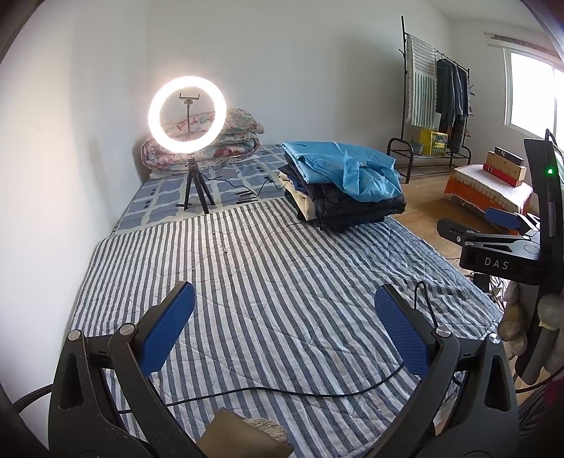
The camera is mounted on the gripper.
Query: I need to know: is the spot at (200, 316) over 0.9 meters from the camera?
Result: No.
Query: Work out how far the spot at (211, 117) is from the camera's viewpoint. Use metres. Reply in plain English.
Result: Along the camera's viewing axis, the spot at (211, 117) is 1.095 meters out.
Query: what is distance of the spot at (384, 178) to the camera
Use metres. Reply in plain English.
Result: The distance between the camera and the spot at (384, 178) comes out to 0.541 meters.
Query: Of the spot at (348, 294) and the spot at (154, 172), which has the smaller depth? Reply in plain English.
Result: The nearer to the camera, of the spot at (348, 294) and the spot at (154, 172), is the spot at (348, 294).
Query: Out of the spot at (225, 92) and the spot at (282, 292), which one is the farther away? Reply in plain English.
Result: Seen from the camera, of the spot at (225, 92) and the spot at (282, 292) the further one is the spot at (225, 92).
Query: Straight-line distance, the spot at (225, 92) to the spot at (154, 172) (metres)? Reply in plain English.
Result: The actual distance between the spot at (225, 92) and the spot at (154, 172) is close to 0.903 meters.
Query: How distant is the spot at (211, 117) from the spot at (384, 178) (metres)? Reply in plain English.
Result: The distance from the spot at (384, 178) to the spot at (211, 117) is 1.010 meters.
